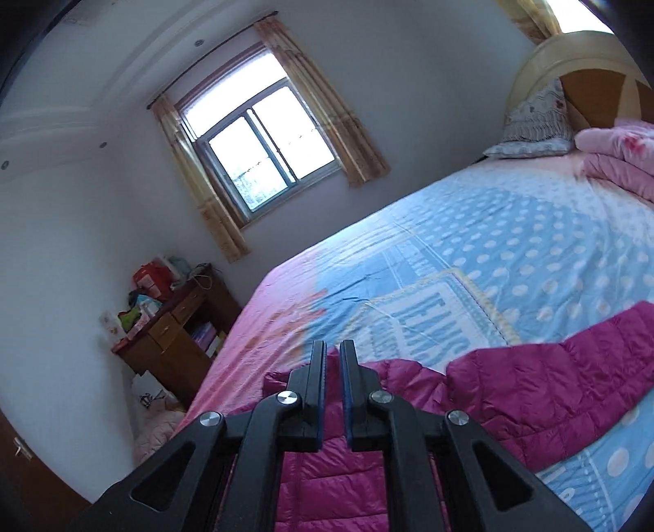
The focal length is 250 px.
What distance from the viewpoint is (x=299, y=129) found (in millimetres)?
1923

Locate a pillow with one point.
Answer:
(535, 126)

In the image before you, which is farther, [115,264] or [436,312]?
[115,264]

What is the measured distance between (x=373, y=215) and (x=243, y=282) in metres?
1.588

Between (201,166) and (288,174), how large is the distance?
828 mm

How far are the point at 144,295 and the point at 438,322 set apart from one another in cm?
229.0

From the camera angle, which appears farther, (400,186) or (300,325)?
(400,186)

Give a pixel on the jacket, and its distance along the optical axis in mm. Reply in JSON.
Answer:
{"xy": [510, 388], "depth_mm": 201}

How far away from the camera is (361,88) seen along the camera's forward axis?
162.9 centimetres

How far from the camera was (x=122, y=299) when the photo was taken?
5.512 ft

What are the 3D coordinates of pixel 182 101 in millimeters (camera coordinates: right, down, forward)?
(-1405, -1725, 1681)

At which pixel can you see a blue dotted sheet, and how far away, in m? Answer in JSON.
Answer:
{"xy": [510, 245], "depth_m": 0.447}

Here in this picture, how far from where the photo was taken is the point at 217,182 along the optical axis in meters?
2.046

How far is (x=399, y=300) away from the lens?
0.535m

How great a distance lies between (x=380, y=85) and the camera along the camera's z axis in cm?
160.1

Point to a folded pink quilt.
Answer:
[614, 163]

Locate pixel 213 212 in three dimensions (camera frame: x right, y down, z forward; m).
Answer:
(-1.003, -0.590, 2.006)

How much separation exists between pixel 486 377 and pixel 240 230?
226.8 cm

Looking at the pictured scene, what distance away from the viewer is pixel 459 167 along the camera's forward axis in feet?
5.919

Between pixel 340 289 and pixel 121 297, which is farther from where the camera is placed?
pixel 121 297

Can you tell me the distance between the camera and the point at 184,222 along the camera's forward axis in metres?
2.166
